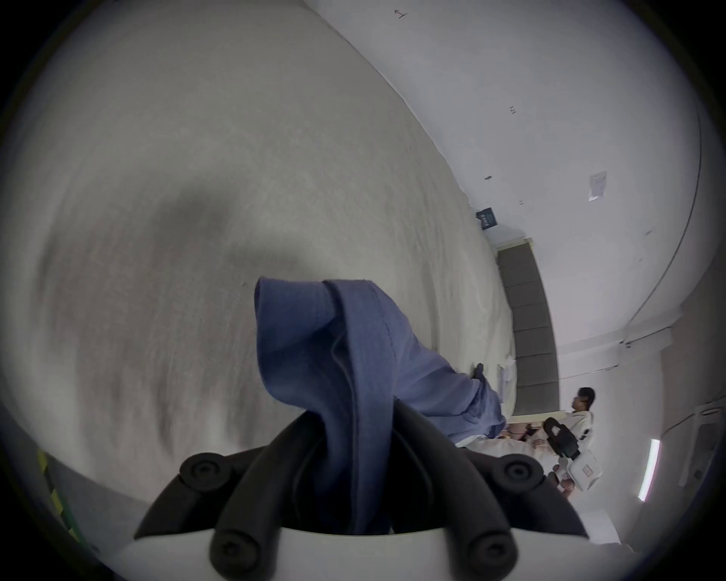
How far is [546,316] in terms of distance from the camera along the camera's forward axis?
962 millimetres

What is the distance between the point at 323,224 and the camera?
17.2 cm

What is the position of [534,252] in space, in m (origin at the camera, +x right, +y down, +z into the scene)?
(1.414, -0.319, 1.394)

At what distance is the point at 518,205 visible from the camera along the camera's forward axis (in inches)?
42.74

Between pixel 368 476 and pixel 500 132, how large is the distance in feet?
4.26

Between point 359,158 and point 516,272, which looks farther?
point 516,272

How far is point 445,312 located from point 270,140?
1.162ft

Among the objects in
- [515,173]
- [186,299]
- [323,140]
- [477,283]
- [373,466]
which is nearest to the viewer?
[373,466]

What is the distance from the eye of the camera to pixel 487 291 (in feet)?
2.53

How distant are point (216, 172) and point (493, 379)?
924 millimetres

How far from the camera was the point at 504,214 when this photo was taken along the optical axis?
1183mm

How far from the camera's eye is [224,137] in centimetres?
10.8

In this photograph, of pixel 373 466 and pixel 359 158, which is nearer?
pixel 373 466

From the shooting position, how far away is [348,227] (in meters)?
0.20

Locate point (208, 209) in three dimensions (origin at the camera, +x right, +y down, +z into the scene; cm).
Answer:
(-9.3, -4.9, 10.1)

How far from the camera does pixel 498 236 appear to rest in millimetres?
1362

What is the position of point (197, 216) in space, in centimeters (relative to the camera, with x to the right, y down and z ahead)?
(-9.7, -4.4, 9.6)

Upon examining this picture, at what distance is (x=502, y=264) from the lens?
1.29 m

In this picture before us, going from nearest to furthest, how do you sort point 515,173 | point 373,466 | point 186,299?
point 373,466 → point 186,299 → point 515,173

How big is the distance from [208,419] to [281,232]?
128 millimetres

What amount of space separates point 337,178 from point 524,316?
1.33 m

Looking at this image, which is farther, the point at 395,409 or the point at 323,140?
the point at 323,140

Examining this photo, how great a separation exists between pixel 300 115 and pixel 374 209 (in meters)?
0.14
